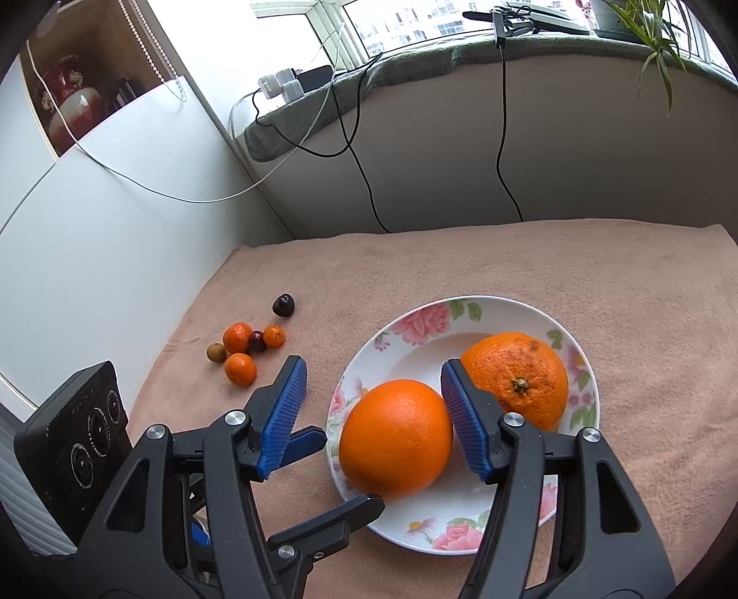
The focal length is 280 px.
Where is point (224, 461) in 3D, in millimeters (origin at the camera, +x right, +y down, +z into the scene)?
(-37, 43, 55)

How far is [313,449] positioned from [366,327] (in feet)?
0.450

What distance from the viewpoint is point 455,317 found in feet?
0.695

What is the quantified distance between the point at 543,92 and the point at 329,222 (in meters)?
0.468

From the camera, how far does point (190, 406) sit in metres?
0.295

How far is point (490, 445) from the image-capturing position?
0.216 feet

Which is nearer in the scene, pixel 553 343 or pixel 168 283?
pixel 553 343

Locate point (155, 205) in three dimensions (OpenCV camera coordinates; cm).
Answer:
(-37.7, -15.1, 37.7)

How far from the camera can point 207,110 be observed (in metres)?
0.433

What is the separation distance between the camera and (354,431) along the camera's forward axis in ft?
0.464

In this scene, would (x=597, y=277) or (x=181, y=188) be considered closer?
(x=597, y=277)

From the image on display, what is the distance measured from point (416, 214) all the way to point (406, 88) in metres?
0.219

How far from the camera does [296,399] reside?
10.3 centimetres

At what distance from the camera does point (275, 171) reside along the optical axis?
52.4 cm

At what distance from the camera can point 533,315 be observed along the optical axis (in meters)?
0.176

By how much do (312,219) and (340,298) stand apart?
0.336m

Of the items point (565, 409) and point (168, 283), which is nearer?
point (565, 409)
